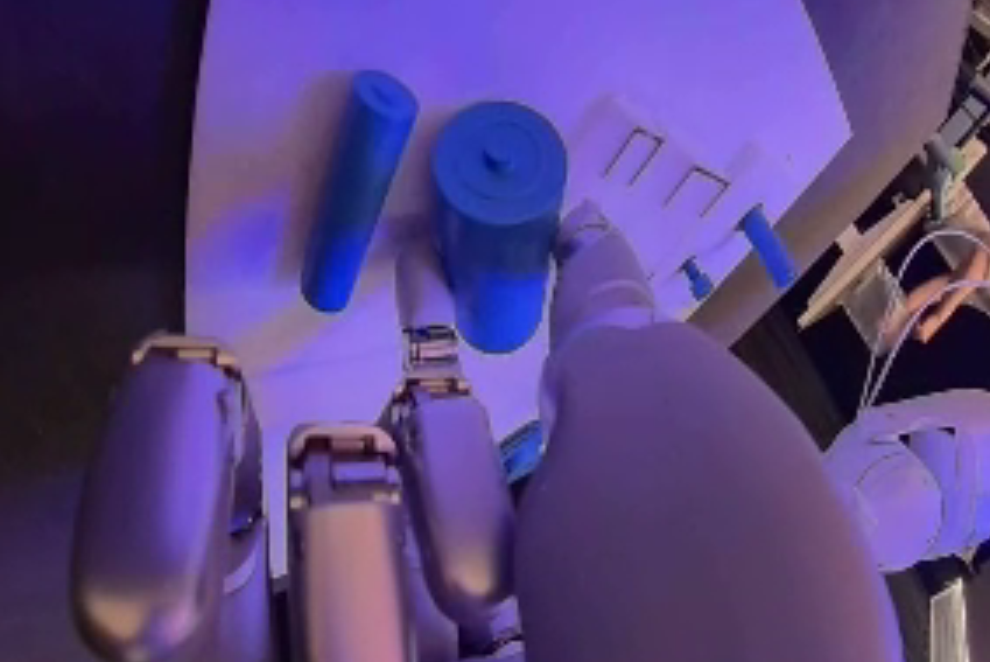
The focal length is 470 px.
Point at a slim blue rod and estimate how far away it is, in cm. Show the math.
Pixel: (355, 183)
Edges: (309, 303), (391, 80)
Span in the image = √((391 - 309)² + (303 - 80)²) = 238 px
Actual span ≈ 4.9 cm
Distance = focal length × actual span / span in the image = 470 × 4.9 / 238 = 9.7 cm
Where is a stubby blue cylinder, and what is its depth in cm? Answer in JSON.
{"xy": [498, 208], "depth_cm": 10.4}
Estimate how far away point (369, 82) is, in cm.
8.5
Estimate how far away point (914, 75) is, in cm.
28.7
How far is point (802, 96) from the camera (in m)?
0.20
